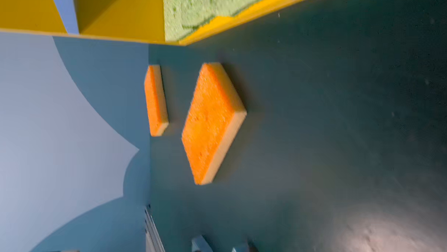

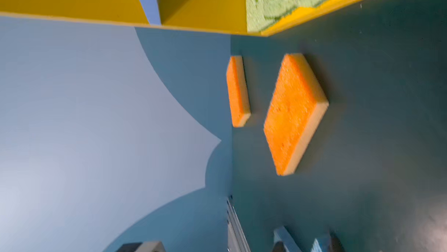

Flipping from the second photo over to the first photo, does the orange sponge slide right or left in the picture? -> left
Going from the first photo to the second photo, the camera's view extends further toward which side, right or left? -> left
